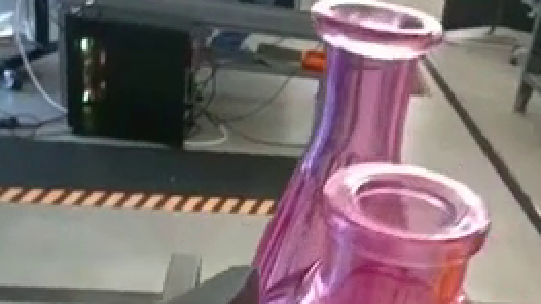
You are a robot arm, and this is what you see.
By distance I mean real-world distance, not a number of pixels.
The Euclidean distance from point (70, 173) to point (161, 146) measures 1.3 feet.
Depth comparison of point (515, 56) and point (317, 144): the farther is point (515, 56).
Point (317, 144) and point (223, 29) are 9.3 feet apart.
